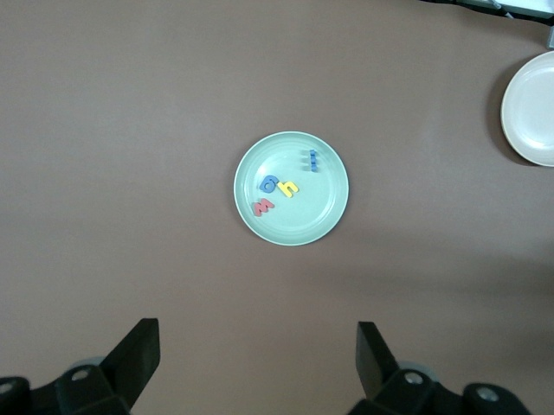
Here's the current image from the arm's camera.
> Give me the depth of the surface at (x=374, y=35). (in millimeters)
590 millimeters, roughly.
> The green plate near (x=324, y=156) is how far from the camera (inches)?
About 23.5 inches.
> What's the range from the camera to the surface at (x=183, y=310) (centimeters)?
63.0 centimeters from the camera.
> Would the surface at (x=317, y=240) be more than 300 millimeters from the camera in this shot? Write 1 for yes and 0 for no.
1
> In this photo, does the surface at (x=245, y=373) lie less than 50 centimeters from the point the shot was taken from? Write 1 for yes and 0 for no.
0
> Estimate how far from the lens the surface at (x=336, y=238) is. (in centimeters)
Somewhere near 62.2 centimeters.
